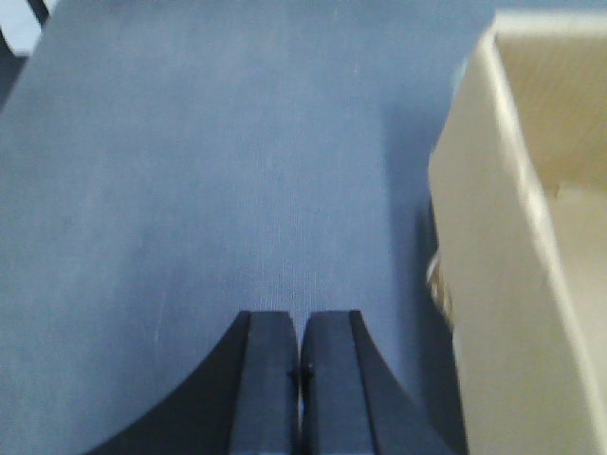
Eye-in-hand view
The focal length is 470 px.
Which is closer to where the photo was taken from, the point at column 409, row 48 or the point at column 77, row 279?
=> The point at column 77, row 279
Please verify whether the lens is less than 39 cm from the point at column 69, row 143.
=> No
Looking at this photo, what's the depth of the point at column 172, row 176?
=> 52.4 cm
